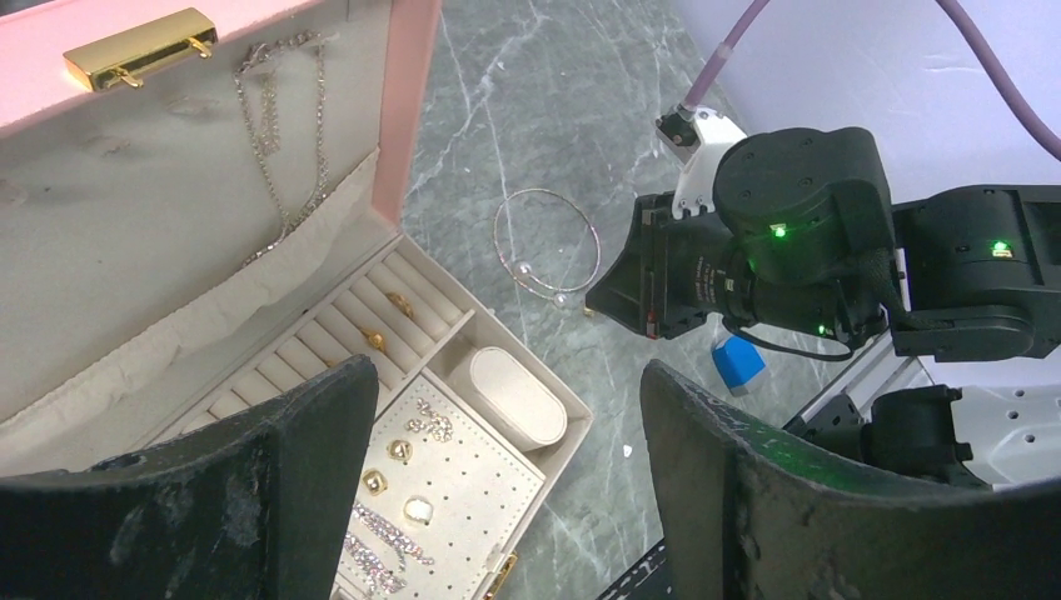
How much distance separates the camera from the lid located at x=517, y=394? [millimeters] 319 millimeters
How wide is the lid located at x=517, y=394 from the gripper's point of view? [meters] 0.032 meters
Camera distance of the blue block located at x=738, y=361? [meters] 0.515 meters
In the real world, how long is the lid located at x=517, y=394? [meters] 0.071 meters
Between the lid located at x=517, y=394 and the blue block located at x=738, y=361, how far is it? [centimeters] 28.6 centimeters
